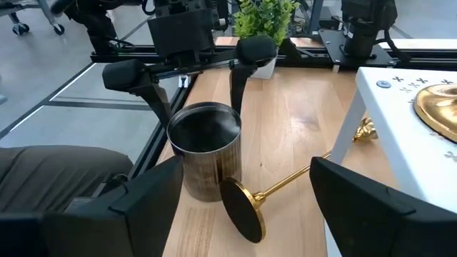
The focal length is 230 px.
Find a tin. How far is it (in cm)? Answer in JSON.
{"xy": [206, 154], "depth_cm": 20.7}
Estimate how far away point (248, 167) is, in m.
0.293
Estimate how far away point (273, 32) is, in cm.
41.0
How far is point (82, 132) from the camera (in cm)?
154.4
